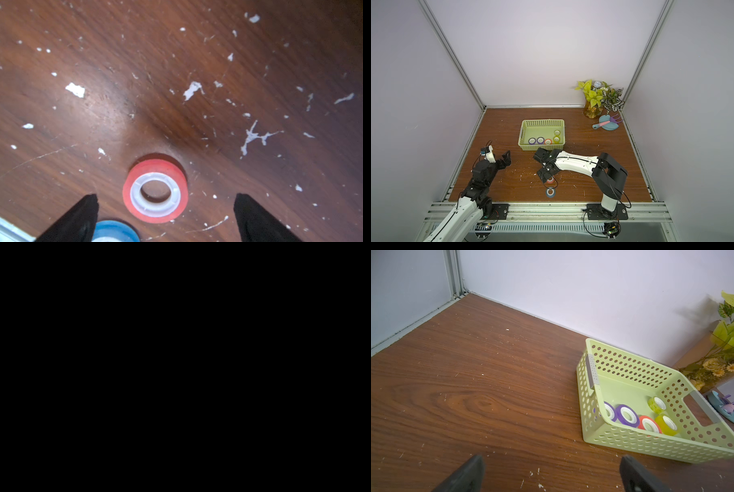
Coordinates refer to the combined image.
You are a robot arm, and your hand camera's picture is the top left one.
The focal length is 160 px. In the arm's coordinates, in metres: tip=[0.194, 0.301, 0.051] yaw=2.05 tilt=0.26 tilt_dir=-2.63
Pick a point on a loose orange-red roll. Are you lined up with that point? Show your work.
Loose orange-red roll: pixel (155, 191)
Where the gripper would land: (167, 177)
Error right in the picture ≈ -0.011 m
Error up in the picture ≈ -0.017 m
Picture right, in the arm's axes = (cos(yaw), sin(yaw)) = (cos(2.05), sin(2.05)) = (-0.461, 0.887)
Picture up, in the arm's axes = (-sin(yaw), cos(yaw)) = (-0.887, -0.461)
Move = error right × picture right + error up × picture up = -0.011 × (-0.461, 0.887) + (-0.017) × (-0.887, -0.461) = (0.020, -0.002) m
Target = tip + move = (0.194, 0.301) + (0.020, -0.002) = (0.214, 0.299) m
Distance to move = √(0.020² + (-0.002)²) = 0.02010 m
Lined up (within 0.02 m)? 0.02010 ≥ 0.02, so no
